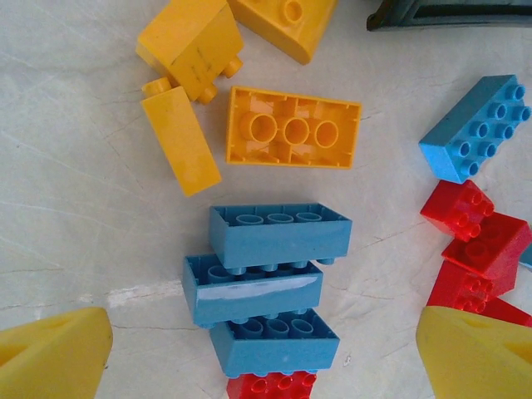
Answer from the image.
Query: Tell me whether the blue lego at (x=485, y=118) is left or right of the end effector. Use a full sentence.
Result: Compared with the jaws, the blue lego at (x=485, y=118) is off to the right.
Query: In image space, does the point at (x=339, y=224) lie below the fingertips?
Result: No.
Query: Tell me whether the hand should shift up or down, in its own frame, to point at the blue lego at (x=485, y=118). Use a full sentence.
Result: For pointing at the blue lego at (x=485, y=118), the required vertical shift in gripper coordinates is up.
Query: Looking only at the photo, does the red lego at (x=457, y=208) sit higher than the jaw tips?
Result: Yes.
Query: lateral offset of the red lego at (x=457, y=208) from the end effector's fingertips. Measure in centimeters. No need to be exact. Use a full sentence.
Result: The lateral move that lines the hand up with the red lego at (x=457, y=208) is 12 centimeters to the right.
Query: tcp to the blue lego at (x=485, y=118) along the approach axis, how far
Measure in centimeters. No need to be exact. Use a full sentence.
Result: For the fingertips to be even with the blue lego at (x=485, y=118), the arm must advance 12 centimeters.
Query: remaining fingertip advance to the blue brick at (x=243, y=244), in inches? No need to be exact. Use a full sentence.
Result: The remaining forward travel before the fingers are even with the blue brick at (x=243, y=244) is 2 inches.
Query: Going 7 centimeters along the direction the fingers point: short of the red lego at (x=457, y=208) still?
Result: Yes
